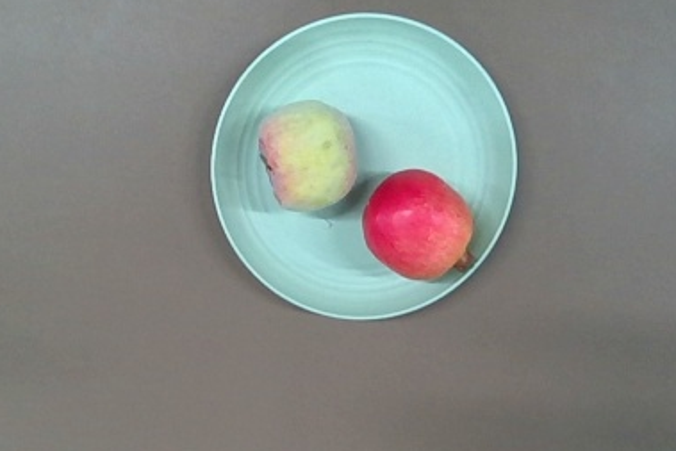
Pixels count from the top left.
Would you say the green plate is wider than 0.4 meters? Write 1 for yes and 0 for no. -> 0
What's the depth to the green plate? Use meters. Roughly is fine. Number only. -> 0.51
